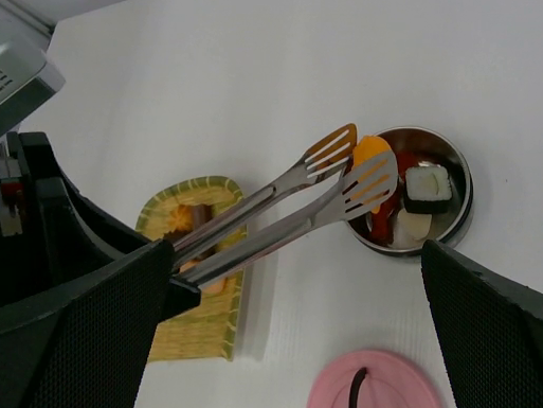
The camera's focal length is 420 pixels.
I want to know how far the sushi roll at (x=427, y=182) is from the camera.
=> It's about 39 cm away.
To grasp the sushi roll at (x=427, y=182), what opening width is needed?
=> roughly 4 cm
